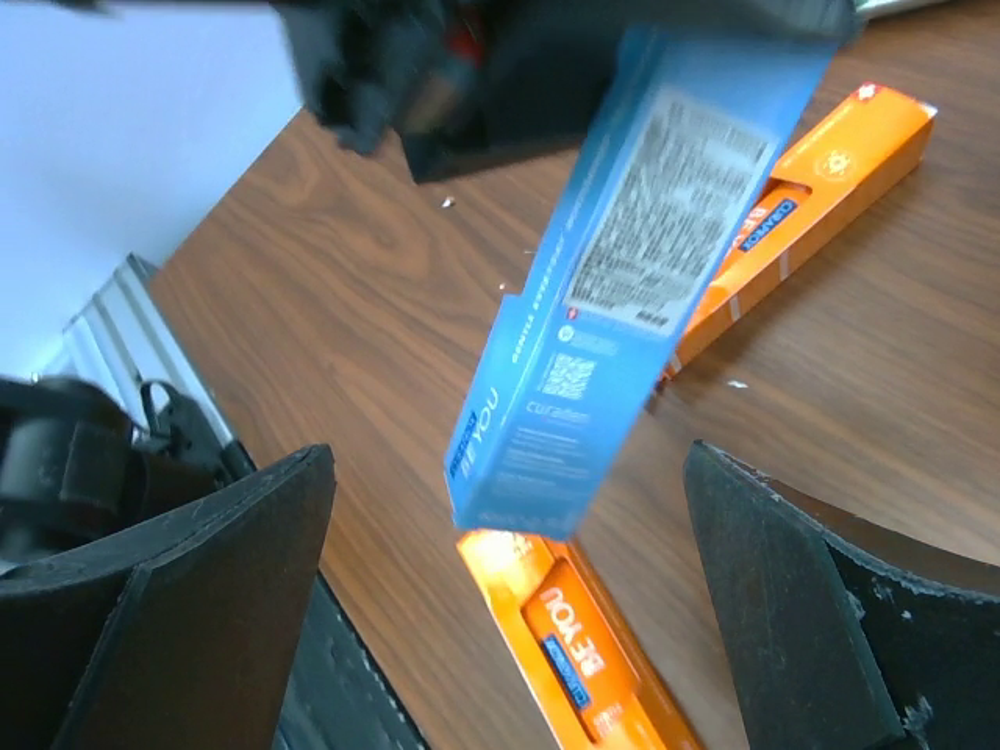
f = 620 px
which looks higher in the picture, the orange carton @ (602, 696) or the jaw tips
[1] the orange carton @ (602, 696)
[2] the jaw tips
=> 2
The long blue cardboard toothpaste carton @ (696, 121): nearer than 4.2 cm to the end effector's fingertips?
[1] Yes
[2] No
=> 2
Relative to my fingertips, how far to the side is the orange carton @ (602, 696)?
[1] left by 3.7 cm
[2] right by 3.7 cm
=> 2
